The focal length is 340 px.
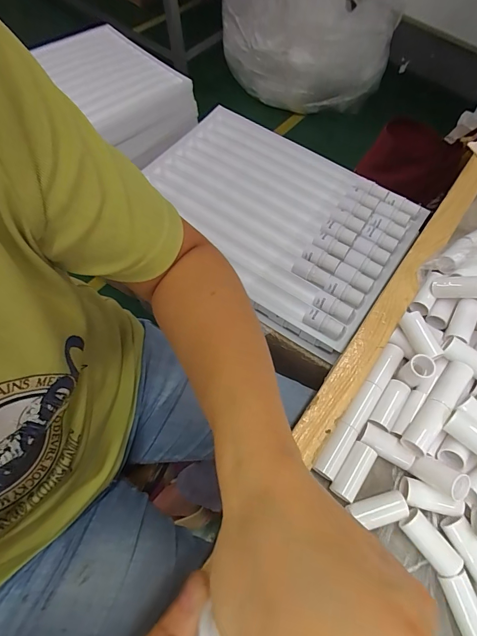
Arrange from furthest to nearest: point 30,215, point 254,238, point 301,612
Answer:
point 254,238, point 30,215, point 301,612

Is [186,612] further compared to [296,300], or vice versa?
[296,300]

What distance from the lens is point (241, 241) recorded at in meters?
0.551

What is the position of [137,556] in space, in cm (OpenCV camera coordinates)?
(-10.4, 25.3, 37.4)

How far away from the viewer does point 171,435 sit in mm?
447

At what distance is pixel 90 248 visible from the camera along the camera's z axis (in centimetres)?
24.3

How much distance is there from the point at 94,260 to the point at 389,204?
491mm

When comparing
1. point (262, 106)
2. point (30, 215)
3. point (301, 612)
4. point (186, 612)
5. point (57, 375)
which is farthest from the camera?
point (262, 106)

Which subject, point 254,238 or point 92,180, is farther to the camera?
point 254,238

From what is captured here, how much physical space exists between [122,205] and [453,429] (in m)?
0.304

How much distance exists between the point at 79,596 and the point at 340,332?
403mm

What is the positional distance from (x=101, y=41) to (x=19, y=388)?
94.9 centimetres

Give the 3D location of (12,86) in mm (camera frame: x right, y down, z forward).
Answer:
(-110, -114, 183)

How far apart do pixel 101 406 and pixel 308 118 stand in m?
1.497

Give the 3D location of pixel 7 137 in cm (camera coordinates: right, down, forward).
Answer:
(-11.4, -9.1, 18.6)

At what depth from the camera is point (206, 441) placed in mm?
464

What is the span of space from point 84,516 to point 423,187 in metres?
0.855

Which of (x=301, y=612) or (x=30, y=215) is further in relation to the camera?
(x=30, y=215)

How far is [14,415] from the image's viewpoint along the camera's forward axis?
0.787ft

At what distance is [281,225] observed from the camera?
1.844 feet

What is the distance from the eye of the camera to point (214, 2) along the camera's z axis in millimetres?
1788

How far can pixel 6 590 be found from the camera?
33.9cm

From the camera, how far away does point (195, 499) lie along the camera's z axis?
64.8 centimetres
